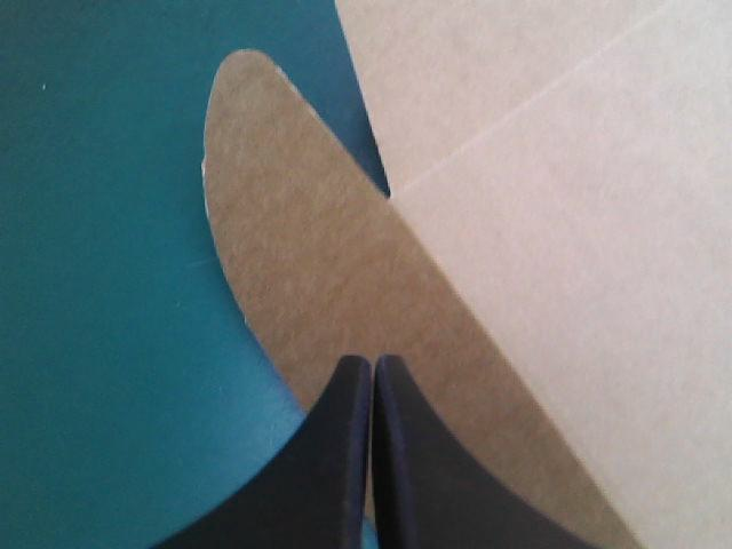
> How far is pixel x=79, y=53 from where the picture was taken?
Depth: 32 cm.
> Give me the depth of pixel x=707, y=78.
Estimated at 28 cm.
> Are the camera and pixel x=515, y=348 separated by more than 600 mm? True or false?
false
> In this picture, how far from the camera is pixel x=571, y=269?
Its depth is about 26 cm.
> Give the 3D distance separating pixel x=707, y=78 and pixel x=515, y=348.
Roughly 17 cm in a straight line.
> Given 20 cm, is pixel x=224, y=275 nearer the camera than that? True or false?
false
